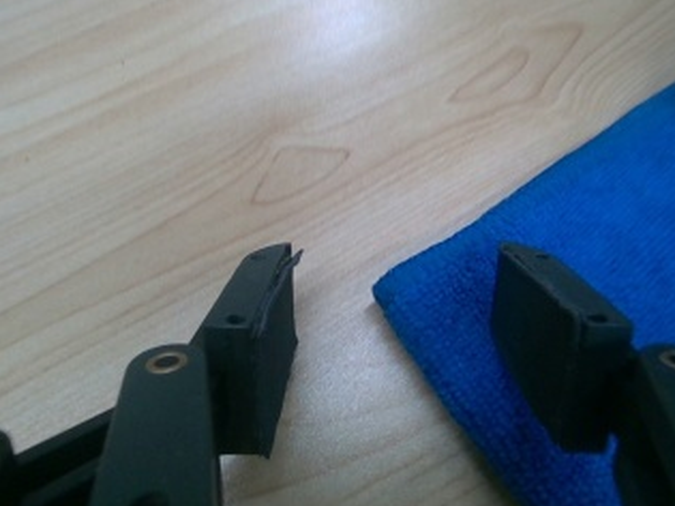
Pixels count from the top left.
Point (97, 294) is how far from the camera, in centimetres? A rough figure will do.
11 cm
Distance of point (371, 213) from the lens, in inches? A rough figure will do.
5 in
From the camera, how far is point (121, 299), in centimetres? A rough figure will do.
11 cm
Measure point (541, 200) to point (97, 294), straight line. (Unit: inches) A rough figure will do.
4 in
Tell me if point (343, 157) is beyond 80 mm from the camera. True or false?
true
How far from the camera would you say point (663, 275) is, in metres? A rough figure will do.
0.10 m
